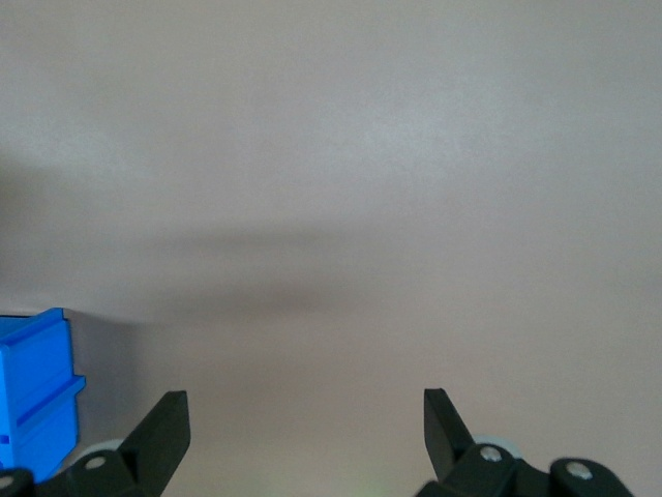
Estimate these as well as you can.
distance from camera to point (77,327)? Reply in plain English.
Somewhere near 64.7 cm.
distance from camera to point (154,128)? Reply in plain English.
Somewhere near 58.7 cm.
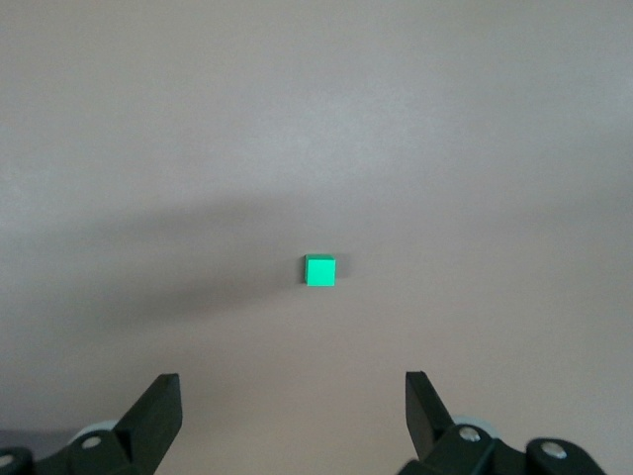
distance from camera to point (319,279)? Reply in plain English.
Somewhere near 49.8 cm.
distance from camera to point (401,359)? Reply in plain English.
Somewhere near 56.5 cm.
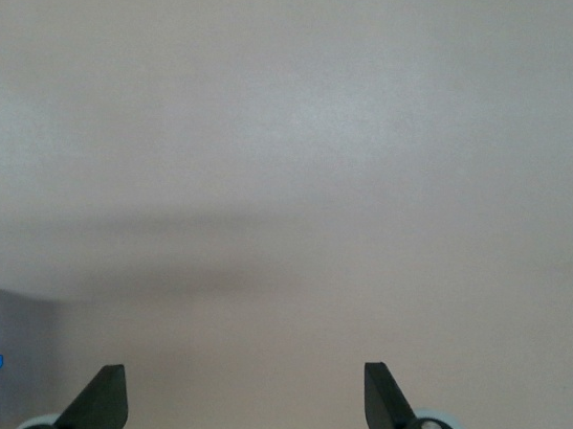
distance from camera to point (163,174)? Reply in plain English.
Somewhere near 60.3 cm.
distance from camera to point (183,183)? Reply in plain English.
Somewhere near 60.6 cm.
